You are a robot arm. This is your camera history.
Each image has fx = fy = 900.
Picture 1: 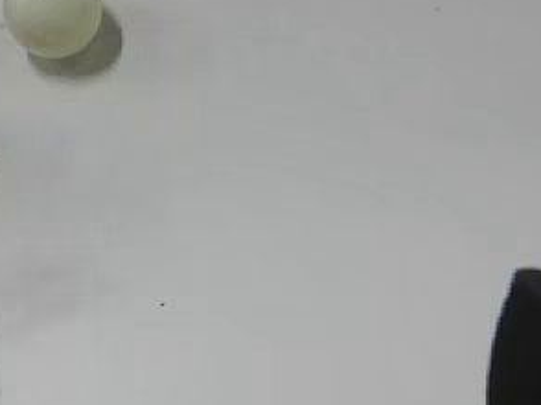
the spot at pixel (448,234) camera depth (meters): 0.375
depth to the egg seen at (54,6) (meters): 0.405
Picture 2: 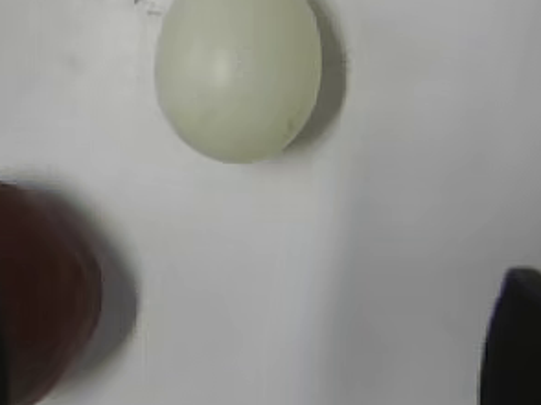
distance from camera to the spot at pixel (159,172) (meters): 0.284
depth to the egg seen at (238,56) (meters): 0.231
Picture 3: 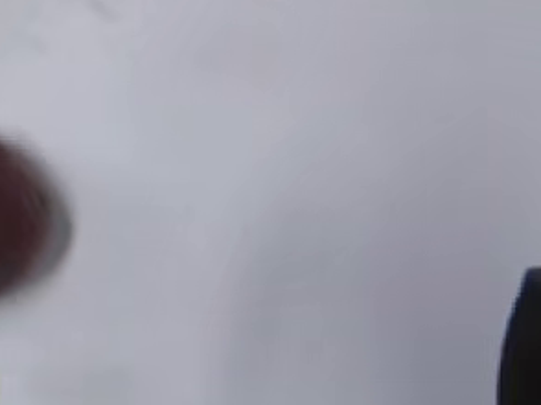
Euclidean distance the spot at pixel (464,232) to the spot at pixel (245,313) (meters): 0.098
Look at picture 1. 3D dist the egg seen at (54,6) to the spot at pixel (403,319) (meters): 0.208
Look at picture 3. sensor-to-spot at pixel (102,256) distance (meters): 0.370
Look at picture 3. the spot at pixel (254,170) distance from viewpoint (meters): 0.373
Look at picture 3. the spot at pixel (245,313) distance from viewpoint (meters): 0.377
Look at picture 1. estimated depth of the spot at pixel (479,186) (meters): 0.389
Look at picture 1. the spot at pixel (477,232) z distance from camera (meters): 0.375
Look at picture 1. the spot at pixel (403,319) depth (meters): 0.354
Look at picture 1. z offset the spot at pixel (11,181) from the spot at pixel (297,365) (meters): 0.056
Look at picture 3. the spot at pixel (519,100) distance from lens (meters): 0.380
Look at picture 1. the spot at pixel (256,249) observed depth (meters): 0.375
